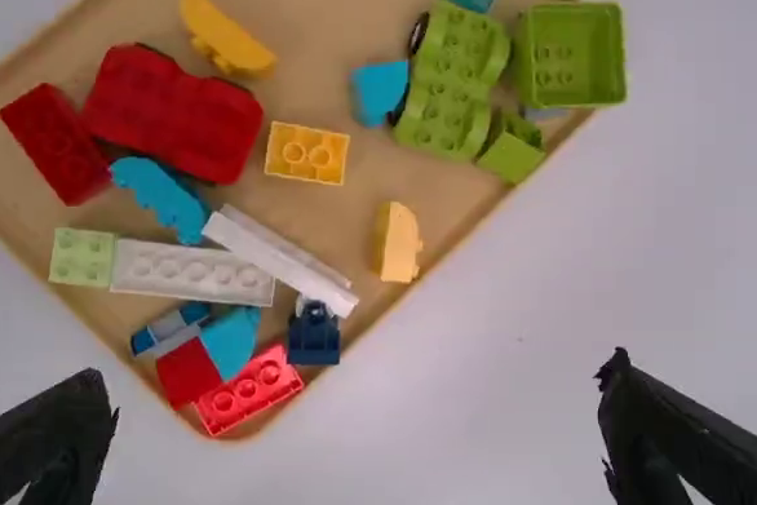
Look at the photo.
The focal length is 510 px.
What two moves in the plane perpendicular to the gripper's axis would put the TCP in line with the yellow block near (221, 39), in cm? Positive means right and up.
[-7.6, 3.5]
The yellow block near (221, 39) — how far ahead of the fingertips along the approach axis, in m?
0.230
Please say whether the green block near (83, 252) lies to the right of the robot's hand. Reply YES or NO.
NO
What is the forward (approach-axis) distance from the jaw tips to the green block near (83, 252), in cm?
17.8
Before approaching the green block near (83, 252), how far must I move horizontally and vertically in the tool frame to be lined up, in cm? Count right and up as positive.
[-15.7, -7.5]
